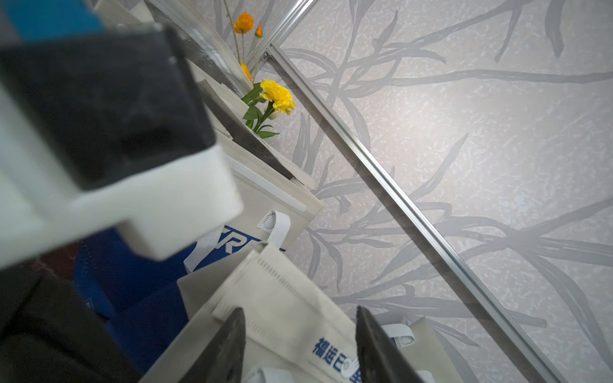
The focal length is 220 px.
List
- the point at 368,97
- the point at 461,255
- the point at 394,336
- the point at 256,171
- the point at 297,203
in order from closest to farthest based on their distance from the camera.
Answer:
the point at 256,171 < the point at 297,203 < the point at 394,336 < the point at 461,255 < the point at 368,97

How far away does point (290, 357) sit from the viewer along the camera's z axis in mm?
116

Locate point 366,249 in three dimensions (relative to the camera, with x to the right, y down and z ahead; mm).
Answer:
(157, 145, 580)

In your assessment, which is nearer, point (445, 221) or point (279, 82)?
point (445, 221)

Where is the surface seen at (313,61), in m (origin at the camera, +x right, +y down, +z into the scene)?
(0.020, -0.361, 0.649)

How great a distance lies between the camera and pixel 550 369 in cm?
42.7

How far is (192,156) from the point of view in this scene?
0.050 metres

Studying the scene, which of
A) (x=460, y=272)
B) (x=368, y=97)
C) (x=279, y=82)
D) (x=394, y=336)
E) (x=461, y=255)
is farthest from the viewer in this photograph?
(x=279, y=82)

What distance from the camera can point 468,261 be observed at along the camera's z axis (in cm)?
51.1

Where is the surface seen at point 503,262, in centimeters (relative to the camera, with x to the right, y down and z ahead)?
(43.4, 14.6, 49.2)

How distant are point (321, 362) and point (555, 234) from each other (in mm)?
615

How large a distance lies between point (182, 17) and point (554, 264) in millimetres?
792

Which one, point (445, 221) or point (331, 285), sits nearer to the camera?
point (445, 221)

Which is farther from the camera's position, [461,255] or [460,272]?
[461,255]

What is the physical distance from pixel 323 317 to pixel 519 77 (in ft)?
2.201

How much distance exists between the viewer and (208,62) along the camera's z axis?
0.338 meters

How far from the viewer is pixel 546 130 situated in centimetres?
48.3

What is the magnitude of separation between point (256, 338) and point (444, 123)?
0.607m

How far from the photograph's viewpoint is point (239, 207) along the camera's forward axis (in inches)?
2.39

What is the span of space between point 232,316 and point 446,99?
64.3cm

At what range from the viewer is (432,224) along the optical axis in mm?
536

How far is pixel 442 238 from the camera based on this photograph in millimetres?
493

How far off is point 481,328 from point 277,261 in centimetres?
61.6
